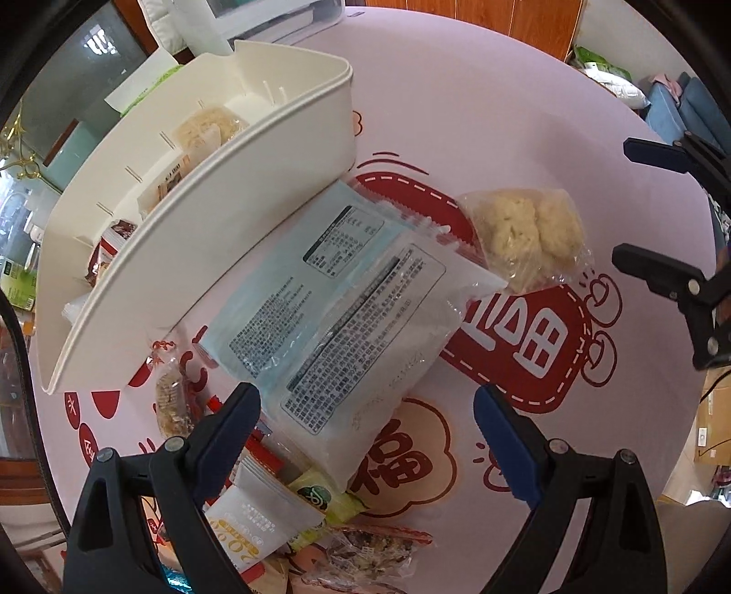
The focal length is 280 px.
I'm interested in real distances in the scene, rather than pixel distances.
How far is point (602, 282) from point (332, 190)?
0.693ft

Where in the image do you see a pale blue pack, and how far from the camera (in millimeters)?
(292, 274), 155 millimeters

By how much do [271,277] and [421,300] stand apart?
88mm

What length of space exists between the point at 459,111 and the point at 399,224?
0.554ft

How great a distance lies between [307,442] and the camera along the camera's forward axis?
5.02 inches

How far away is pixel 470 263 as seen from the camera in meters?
0.141

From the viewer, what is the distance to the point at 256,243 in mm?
189

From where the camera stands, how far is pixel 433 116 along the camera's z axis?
20.7cm

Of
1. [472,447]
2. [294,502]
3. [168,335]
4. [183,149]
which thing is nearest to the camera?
[294,502]

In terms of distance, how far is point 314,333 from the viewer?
0.137 meters

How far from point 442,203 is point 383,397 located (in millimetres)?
136

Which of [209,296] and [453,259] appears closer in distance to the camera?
[453,259]

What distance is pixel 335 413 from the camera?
0.413 feet

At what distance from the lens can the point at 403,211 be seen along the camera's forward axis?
0.606 feet

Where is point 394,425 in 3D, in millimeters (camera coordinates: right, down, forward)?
(18, 67, 152)

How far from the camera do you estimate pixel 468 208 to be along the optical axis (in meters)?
0.154

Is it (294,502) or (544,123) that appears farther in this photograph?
(544,123)

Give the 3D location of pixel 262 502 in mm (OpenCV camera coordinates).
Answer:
(-53, 100, 114)
